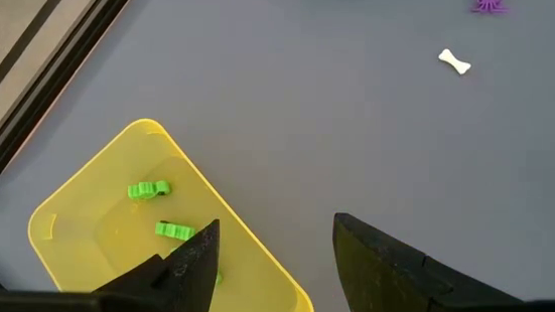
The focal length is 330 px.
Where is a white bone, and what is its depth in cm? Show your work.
Pixel: (454, 62)
Edges: (441, 51), (467, 70)
Size in the image = sqrt((467 - 441)**2 + (70 - 51)**2) = 32 px
True size ~ 2.6 cm
Depth = focal length * true size / size in the image = 330 * 2.6 / 32 = 26.8 cm
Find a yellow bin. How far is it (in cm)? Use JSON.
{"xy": [105, 230], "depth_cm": 29.5}
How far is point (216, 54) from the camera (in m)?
0.317
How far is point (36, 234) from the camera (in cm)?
23.9
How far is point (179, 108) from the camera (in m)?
0.312
